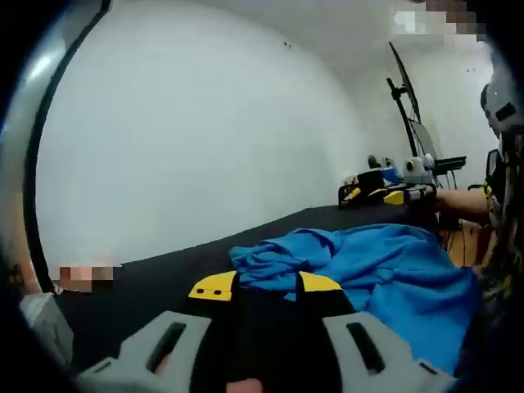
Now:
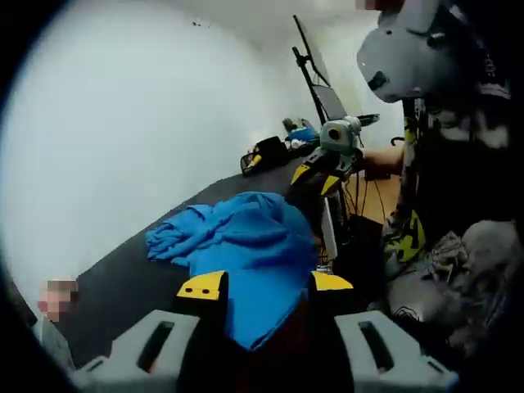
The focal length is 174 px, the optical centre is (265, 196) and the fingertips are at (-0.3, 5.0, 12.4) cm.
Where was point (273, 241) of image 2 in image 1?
[451, 280]
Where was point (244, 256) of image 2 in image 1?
[425, 298]
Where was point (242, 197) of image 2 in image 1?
[389, 229]
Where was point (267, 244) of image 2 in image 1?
[445, 284]
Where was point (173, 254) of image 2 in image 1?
[289, 287]
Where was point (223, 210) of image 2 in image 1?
[367, 241]
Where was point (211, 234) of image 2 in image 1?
[369, 270]
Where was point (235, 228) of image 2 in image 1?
[410, 265]
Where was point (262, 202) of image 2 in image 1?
[422, 237]
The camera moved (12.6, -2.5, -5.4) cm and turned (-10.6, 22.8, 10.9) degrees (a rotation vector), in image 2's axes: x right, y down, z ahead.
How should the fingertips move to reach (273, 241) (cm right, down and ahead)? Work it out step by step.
Match in image 1: (451, 280)
Lens distortion: too large to triangulate
Depth ≈ 18.5 cm
Right of the camera = (x − centre x) × depth ÷ focal length = (273 − 265) × 18.5 ÷ 174 = 0.9 cm
Down from the camera = (y − centre y) × depth ÷ focal length = (241 − 196) × 18.5 ÷ 174 = 4.8 cm
Offset = (right, down, depth) − fingertips = (0.9, 4.8, 18.5) − (-0.3, 5.0, 12.4) = (1.2, -0.2, 6.1) cm
Would closing now pinch that exact spot? no
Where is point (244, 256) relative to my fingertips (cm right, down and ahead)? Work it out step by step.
Match in image 1: (425, 298)
Lens distortion: too large to triangulate
Depth ≈ 17.4 cm
Right of the camera ≈ -2.2 cm
Down from the camera ≈ 6.3 cm
Offset = (right, down, depth) − fingertips = (-2.2, 6.3, 17.4) − (-0.3, 5.0, 12.4) = (-1.9, 1.3, 5.0) cm
Would closing now pinch that exact spot? no
